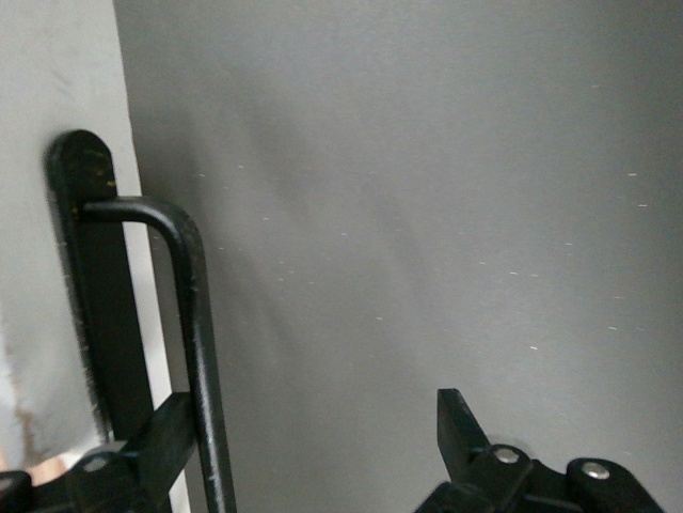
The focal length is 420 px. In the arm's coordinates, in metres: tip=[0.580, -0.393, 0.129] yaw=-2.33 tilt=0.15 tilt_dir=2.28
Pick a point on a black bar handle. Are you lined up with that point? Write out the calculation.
Black bar handle: at (196, 341)
Where the gripper would land: (333, 300)
Error right in the image: about -0.038 m
Error up in the image: about 0.041 m, after correcting for the viewing angle (in raw pixels, the point is below the landing spot)
Image right, in the arm's axes = (cos(yaw), sin(yaw)) = (cos(-2.33), sin(-2.33)) = (-0.688, -0.725)
Image up, in the arm's axes = (-sin(yaw), cos(yaw)) = (0.725, -0.688)
Move = error right * image right + error up * image up = -0.038 * (-0.688, -0.725) + 0.041 * (0.725, -0.688) = (0.056, -0.001) m
Target = tip + move = (0.580, -0.393) + (0.056, -0.001) = (0.636, -0.394) m
Length of the move = sqrt(0.056^2 + (-0.001)^2) = 0.056 m
Lined up (within 0.02 m)? 0.056 >= 0.02, so no
